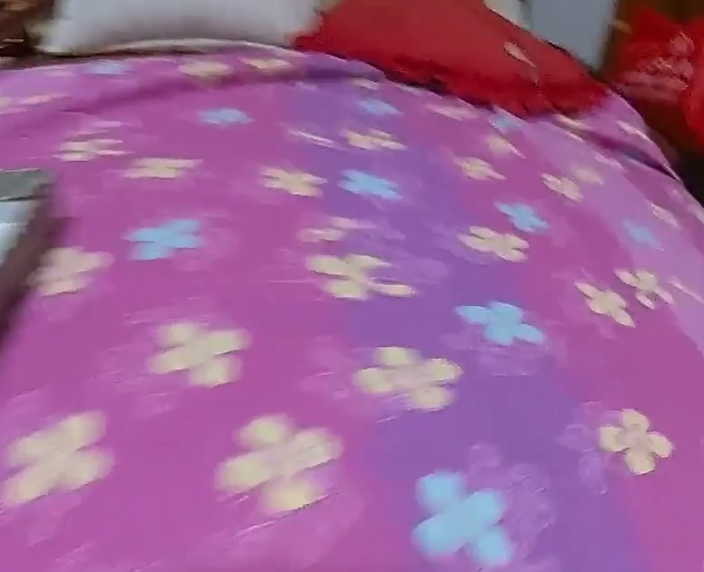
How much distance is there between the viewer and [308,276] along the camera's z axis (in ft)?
0.90

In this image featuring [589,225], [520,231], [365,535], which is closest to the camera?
[365,535]

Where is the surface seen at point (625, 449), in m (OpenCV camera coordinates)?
(0.117, 0.060, 0.208)

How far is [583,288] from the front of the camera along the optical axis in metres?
0.32

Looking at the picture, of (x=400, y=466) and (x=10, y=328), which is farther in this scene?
(x=10, y=328)

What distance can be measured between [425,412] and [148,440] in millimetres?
103

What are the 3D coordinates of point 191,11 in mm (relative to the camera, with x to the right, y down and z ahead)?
(-209, -419, 737)

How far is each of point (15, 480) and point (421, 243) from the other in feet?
0.80

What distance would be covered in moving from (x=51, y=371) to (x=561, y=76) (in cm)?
64.4

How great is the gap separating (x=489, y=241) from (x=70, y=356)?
24.6 cm

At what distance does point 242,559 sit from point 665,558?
0.499ft

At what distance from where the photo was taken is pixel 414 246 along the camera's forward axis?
31.8cm

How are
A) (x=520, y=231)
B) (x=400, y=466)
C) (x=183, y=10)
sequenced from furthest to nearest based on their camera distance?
(x=183, y=10) → (x=520, y=231) → (x=400, y=466)

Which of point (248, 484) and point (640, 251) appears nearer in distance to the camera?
point (248, 484)

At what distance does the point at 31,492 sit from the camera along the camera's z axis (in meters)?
0.15

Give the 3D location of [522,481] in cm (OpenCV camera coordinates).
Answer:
(6.3, 6.6, 18.6)

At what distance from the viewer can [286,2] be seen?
760 mm

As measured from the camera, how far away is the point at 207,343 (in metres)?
0.22

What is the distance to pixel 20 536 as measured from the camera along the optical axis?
0.446ft

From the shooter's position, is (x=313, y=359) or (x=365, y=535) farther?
(x=313, y=359)

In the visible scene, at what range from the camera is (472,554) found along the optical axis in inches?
6.23

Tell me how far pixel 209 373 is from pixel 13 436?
0.259 feet

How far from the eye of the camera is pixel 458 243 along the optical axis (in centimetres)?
33.0
